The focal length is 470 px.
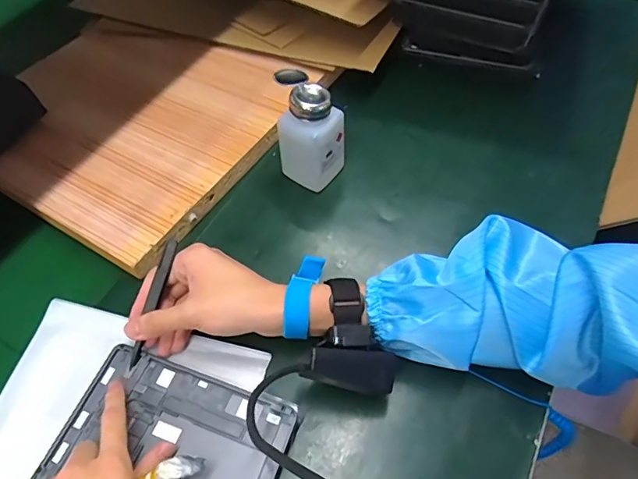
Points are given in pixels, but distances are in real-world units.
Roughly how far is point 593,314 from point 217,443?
0.29 metres

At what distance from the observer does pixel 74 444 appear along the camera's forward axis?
357mm

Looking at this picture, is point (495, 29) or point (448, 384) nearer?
point (448, 384)

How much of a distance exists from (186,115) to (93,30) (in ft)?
0.83

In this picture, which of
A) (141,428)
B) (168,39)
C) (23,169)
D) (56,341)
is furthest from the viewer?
(168,39)

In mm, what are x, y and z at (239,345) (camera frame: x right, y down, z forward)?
(-69, 93, 408)

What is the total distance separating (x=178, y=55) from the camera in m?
0.63

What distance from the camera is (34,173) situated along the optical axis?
1.678 ft

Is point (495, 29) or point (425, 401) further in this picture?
point (495, 29)

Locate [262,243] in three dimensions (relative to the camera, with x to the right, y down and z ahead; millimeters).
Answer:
(-58, 4, 475)

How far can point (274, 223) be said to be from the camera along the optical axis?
48.7cm

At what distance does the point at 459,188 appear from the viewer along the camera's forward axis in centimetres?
50.1

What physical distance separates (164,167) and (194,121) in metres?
0.08

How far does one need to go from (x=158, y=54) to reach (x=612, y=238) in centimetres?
59.8

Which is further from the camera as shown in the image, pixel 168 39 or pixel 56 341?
pixel 168 39

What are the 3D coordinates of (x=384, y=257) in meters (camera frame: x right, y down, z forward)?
(0.066, 0.018, 0.466)

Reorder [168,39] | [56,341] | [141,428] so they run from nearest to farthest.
[141,428], [56,341], [168,39]

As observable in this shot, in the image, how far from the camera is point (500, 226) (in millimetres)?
374

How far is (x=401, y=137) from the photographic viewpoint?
0.54m

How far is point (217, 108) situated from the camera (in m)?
0.56

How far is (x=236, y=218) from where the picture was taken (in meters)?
0.48

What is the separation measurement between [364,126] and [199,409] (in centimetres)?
36.3

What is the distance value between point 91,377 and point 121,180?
0.685 ft
